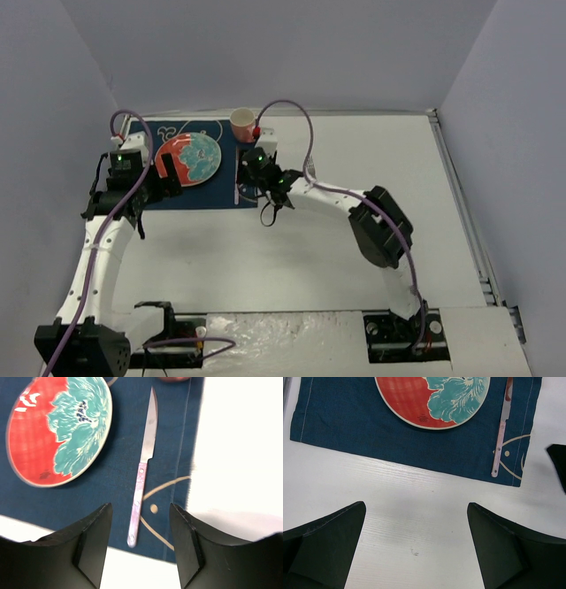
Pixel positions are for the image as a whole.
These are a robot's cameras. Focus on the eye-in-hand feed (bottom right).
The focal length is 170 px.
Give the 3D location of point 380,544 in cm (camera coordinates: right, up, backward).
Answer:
(-8.1, -11.5, -33.4)

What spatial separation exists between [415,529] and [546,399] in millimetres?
389

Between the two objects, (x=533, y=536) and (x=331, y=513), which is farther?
(x=331, y=513)

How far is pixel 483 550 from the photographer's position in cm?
11.2

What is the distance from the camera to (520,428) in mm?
360

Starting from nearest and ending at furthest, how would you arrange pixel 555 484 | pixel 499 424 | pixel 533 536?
pixel 533 536
pixel 499 424
pixel 555 484

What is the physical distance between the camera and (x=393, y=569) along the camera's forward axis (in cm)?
33.8

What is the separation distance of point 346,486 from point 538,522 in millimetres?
410

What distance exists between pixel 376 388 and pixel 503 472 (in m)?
0.299

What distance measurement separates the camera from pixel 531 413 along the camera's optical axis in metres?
0.362

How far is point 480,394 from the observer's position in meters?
0.325

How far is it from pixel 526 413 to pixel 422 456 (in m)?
0.240

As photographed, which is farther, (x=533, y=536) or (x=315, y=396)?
(x=315, y=396)

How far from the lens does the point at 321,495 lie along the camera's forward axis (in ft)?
1.042

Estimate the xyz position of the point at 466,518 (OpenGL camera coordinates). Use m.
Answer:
(0.089, -0.067, -0.353)

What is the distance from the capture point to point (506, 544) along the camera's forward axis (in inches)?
3.22

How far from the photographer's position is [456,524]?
1.152ft

